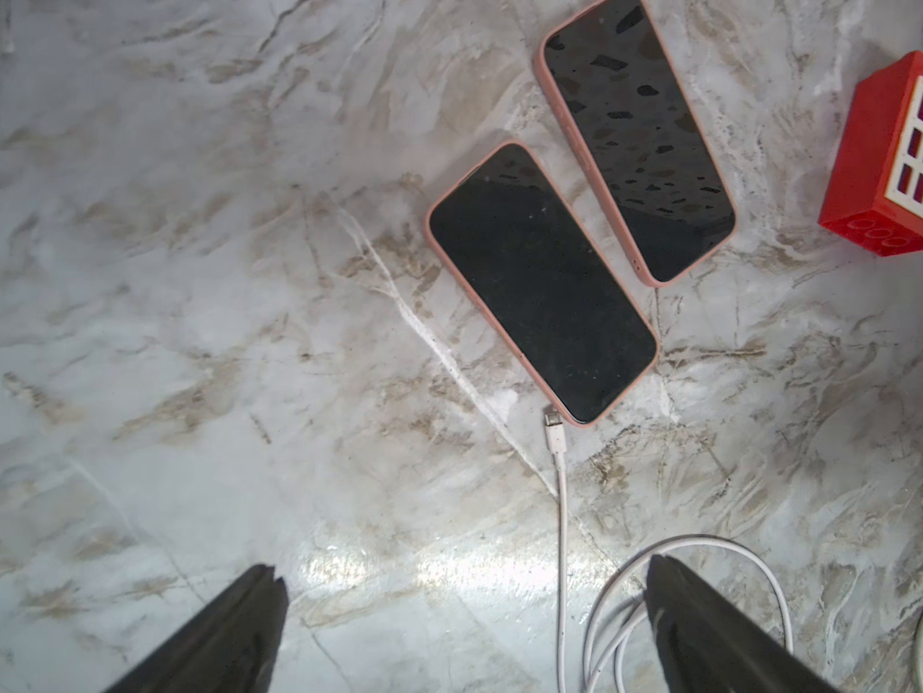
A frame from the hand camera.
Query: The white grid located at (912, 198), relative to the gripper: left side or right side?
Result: right
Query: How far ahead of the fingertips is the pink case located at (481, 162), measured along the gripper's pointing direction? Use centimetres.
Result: 16.8 centimetres
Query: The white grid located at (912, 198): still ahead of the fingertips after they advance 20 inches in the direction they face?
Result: no
